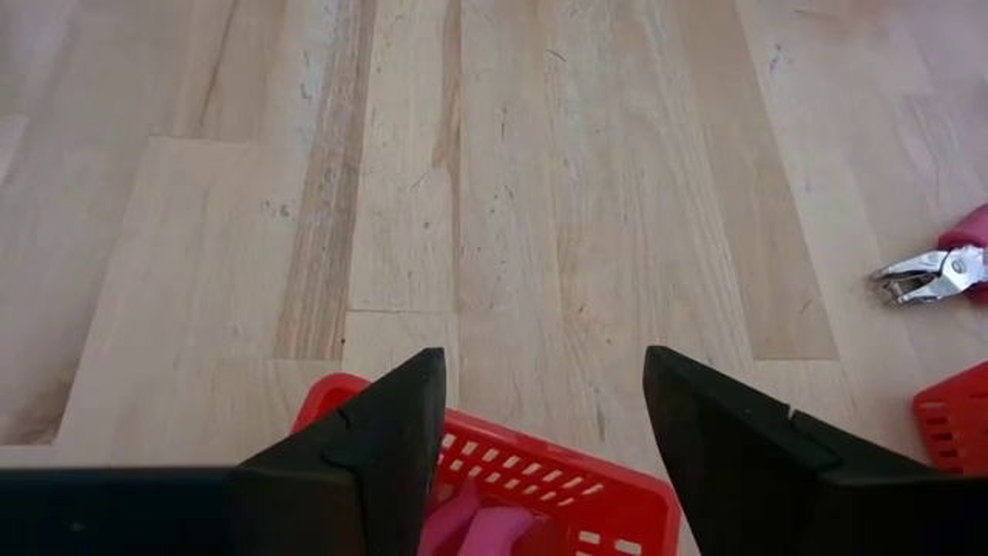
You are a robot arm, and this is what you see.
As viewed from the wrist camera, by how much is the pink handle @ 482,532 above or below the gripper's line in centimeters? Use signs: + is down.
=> 6
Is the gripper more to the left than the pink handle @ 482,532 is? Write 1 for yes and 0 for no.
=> 0
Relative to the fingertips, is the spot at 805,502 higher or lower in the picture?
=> lower
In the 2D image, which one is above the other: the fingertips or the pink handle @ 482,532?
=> the fingertips
